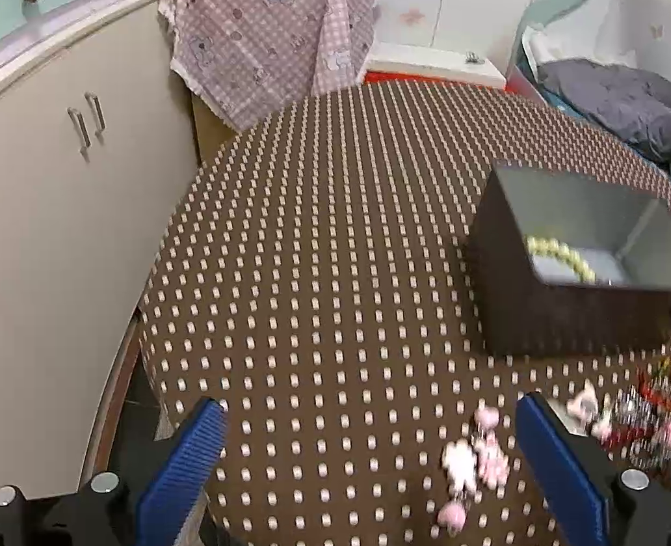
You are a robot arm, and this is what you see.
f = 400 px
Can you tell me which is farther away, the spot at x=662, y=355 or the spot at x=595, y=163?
The spot at x=595, y=163.
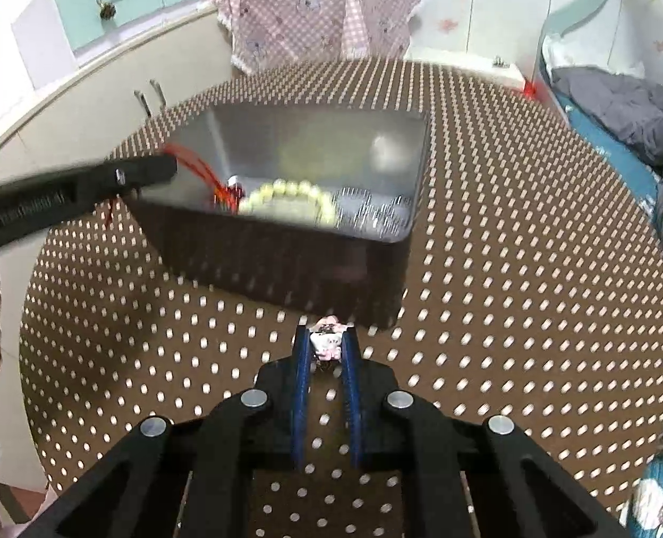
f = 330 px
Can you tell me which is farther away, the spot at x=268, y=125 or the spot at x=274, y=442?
The spot at x=268, y=125.
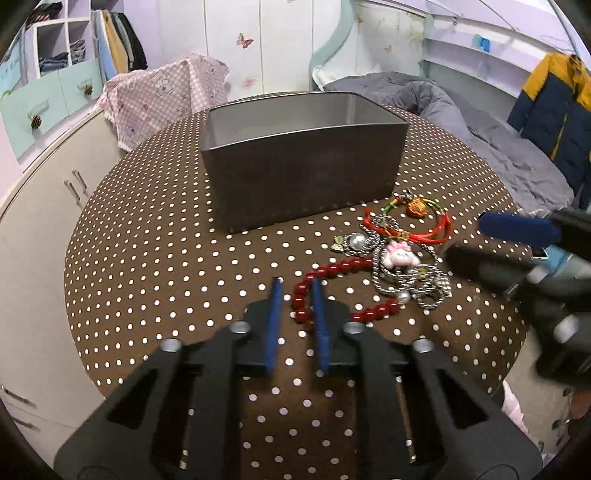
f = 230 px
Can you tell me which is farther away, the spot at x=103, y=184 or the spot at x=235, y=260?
The spot at x=103, y=184.
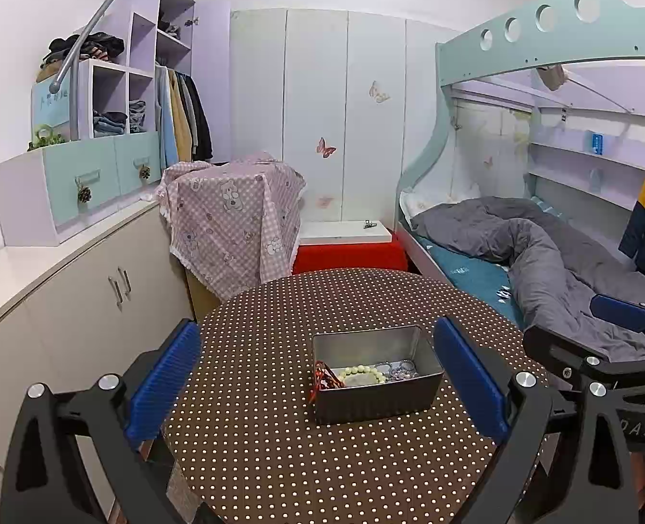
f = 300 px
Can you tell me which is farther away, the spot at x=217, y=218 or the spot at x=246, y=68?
The spot at x=246, y=68.
